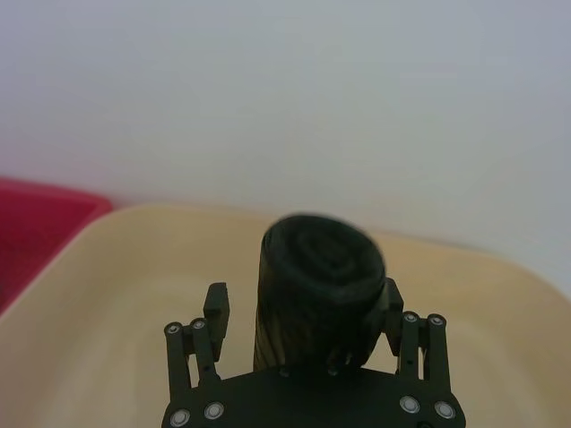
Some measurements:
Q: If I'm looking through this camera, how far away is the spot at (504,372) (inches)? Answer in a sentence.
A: In camera coordinates, the spot at (504,372) has a depth of 10.2 in.
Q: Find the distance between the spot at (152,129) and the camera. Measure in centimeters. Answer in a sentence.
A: The spot at (152,129) has a depth from the camera of 25.9 cm.
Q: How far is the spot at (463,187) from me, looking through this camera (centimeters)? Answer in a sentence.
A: Measured from the camera, the spot at (463,187) is 24.9 cm away.
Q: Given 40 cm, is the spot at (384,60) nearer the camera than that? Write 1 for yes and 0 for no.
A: 1
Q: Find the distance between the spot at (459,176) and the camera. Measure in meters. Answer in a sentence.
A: The depth of the spot at (459,176) is 0.245 m.
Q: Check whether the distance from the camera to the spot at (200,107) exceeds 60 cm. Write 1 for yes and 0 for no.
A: 0
